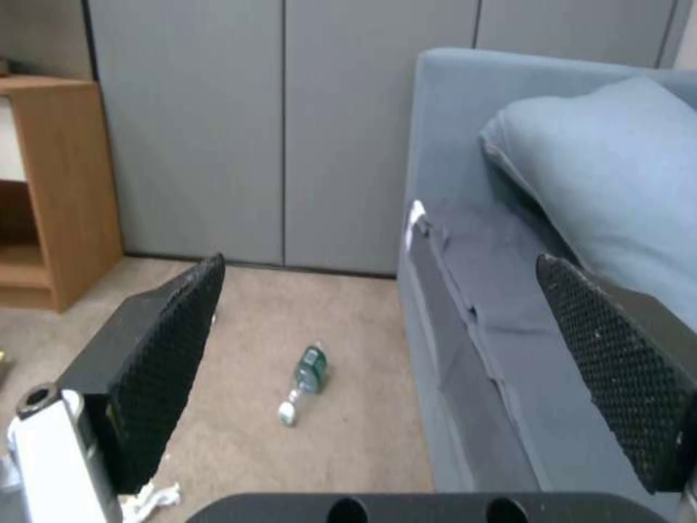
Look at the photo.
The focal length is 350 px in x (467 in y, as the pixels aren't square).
Find the real distance, not the image one, between the white tissue scrap at column 149, row 502 and the small green bottle at column 304, row 380.
Answer:
~31.6 centimeters
distance from camera to the point at column 103, row 248?
Answer:
~114.0 centimeters
Which one's nearer, the small green bottle at column 304, row 380 or the white tissue scrap at column 149, row 502?
Answer:
the white tissue scrap
